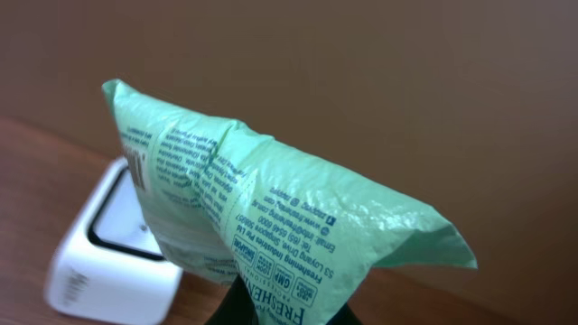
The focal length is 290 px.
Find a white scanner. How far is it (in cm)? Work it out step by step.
Location: (113, 280)
Edges: (72, 225), (180, 278)
Apparent size = √((180 − 72)² + (278 − 225)²) = 120 px
Physical size ≈ 9.4 cm
Distance = focal length × physical size / apparent size = 290 × 9.4 / 120 = 22.7 cm
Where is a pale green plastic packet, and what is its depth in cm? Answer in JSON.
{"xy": [262, 212], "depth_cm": 6.9}
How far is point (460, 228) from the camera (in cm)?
42.5
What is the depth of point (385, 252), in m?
0.06
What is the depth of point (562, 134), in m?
0.34
